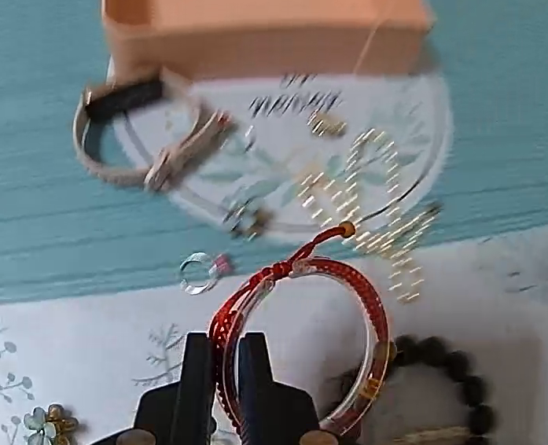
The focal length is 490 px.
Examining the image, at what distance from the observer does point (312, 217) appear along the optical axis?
0.241m

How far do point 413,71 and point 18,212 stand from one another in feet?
0.810

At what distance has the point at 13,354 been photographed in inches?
7.54

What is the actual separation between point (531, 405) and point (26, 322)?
26.1 cm

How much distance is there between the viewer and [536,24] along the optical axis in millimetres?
344

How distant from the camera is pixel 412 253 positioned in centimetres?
24.2

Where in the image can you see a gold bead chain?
(383,240)

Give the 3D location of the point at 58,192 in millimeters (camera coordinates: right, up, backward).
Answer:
(-107, 15, -224)

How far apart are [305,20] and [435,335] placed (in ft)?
0.556

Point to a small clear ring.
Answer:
(199,273)

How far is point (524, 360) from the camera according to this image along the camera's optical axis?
0.231 meters

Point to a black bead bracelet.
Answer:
(466,383)

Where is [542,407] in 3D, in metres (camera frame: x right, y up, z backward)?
(0.150, -0.099, -0.222)

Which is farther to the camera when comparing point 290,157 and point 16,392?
point 290,157

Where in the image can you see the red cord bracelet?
[301,324]

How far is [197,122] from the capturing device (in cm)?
23.1

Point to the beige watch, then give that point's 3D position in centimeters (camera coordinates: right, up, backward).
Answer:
(132,135), at (-7.3, 4.6, -24.2)

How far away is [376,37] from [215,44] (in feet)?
0.291

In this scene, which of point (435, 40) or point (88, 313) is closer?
point (88, 313)

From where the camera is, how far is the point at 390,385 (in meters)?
0.215

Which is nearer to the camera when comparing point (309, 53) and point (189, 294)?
point (189, 294)

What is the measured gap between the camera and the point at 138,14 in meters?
0.271
